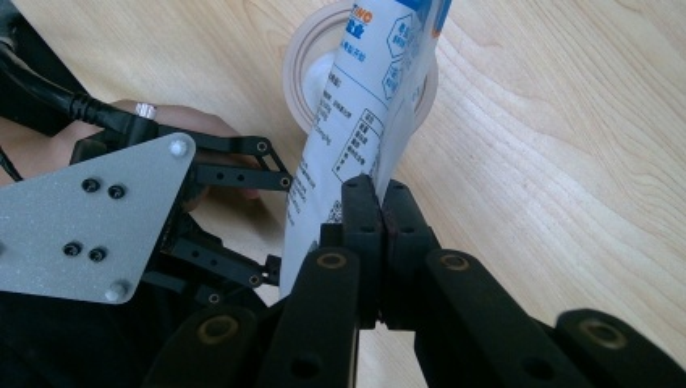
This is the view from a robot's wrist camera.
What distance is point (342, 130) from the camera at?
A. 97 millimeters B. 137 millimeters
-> B
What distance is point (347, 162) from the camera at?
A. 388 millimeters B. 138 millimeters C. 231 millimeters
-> B
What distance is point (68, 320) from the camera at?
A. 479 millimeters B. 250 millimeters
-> B
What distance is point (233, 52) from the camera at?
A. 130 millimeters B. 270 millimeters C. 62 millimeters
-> B
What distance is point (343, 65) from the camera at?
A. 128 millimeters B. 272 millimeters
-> A
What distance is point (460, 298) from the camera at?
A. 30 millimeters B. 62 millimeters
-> B
